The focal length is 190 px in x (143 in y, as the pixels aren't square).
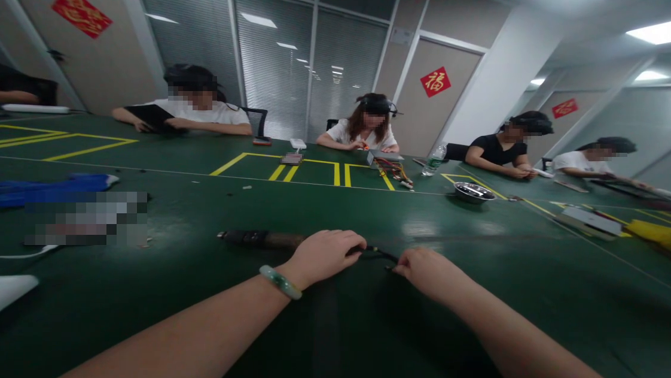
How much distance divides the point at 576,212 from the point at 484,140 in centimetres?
82.8

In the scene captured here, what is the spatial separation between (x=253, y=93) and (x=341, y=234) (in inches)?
134.03

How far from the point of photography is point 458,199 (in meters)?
0.674

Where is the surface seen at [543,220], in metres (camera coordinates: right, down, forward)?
(0.795, 0.164, 0.603)

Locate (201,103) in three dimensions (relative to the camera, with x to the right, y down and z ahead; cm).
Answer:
(-75.5, -65.9, 115.6)

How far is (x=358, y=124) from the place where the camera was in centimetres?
108.0

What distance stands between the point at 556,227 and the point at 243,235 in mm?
1007

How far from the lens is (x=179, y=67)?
3.348ft

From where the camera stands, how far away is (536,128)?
97.9cm

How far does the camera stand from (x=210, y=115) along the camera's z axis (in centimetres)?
119.8

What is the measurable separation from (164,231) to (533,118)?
179.4 cm

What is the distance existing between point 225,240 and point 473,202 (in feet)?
2.606

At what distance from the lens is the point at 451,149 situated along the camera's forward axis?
7.227 ft

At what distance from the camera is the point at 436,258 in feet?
0.889

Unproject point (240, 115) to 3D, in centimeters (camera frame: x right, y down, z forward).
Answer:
(-57.2, -60.3, 120.7)

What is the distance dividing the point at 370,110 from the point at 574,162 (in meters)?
2.199

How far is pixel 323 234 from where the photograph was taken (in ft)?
1.110

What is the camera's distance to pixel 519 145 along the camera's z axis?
117.2 centimetres
